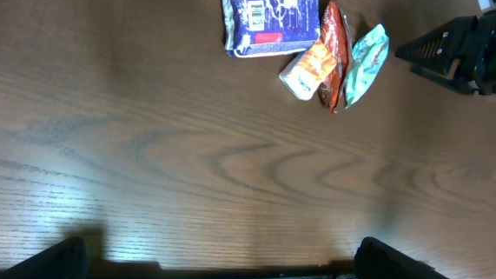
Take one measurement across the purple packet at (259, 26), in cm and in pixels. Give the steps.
Actual size ≈ 12.4 cm
Endpoints: (226, 26), (319, 26)
Size in the image = 319 − 226 = 93 px
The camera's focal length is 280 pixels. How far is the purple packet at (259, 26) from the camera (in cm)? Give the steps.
Distance from the camera = focal length × actual size ÷ size in the image = 280 × 12.4 ÷ 93 = 37.3 cm
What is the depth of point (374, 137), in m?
0.53
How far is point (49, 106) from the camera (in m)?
0.31
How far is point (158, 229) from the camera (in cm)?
37.8
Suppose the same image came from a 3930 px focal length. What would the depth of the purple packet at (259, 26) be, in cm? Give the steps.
Distance from the camera = focal length × actual size ÷ size in the image = 3930 × 12.4 ÷ 93 = 524.0 cm
